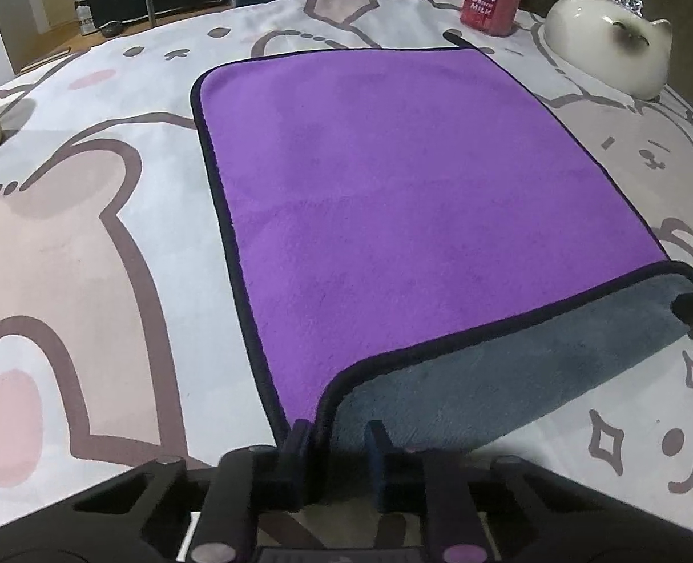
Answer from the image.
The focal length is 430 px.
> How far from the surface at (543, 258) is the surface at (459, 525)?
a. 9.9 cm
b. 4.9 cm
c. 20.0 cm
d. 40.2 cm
c. 20.0 cm
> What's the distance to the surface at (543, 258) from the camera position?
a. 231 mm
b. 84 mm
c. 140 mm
a. 231 mm
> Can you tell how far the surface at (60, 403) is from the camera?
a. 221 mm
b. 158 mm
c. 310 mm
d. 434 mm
b. 158 mm
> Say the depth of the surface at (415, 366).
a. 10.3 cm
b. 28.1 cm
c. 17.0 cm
c. 17.0 cm
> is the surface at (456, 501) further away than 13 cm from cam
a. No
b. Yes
a. No
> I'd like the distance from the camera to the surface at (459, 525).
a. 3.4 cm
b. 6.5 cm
b. 6.5 cm
